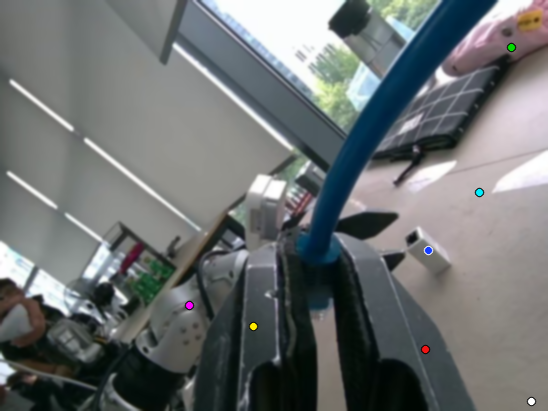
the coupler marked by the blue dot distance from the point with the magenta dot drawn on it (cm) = 21
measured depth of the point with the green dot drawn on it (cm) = 45
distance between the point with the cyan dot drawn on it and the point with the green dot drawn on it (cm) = 24
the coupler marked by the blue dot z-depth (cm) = 31
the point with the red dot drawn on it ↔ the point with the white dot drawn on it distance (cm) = 18
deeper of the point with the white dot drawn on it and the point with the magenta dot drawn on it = point with the magenta dot drawn on it
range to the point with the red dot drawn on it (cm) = 6
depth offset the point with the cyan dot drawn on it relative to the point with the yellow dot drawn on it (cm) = 27
